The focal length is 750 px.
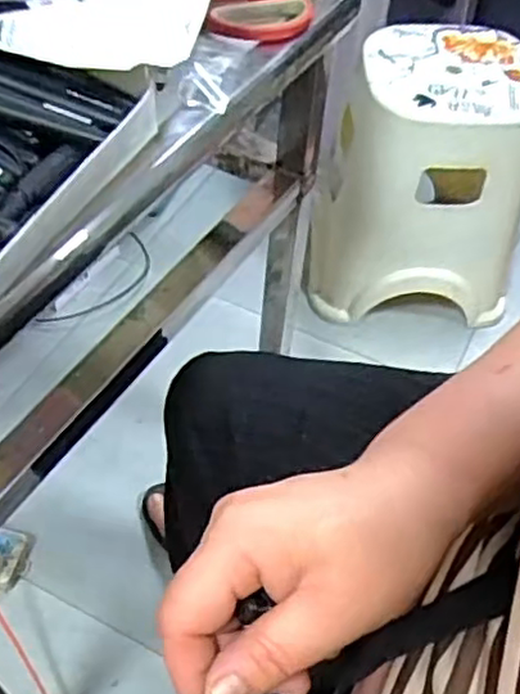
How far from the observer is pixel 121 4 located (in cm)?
91.5

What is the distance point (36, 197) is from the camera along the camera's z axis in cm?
40.1

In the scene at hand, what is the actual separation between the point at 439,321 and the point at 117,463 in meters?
0.606

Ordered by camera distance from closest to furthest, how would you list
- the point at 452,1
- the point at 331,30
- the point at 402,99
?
the point at 331,30, the point at 402,99, the point at 452,1

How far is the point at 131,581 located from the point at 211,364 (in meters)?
0.507

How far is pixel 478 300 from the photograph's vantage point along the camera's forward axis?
4.344 ft

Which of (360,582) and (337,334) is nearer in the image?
(360,582)

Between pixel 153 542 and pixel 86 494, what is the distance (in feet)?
0.405

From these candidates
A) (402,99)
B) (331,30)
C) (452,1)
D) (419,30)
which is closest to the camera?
(331,30)

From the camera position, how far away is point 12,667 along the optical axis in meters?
0.840

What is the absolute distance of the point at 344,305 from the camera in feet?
4.353

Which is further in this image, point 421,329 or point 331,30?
point 421,329

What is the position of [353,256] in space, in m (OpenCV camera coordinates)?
(0.154, -0.145, 1.289)

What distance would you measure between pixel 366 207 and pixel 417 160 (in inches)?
4.63

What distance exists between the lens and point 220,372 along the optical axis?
0.599 m

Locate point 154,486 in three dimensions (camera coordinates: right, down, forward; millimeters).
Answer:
(-152, 202, 1055)

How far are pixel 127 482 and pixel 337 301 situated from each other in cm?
49.3

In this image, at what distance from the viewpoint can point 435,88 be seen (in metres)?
1.148

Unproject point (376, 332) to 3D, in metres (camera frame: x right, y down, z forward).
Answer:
(0.199, -0.021, 1.313)

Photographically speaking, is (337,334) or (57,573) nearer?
(57,573)

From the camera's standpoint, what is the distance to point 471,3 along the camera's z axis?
5.441 feet

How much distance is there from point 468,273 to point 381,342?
17.5cm

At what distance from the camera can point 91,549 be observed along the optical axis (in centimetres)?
101.0
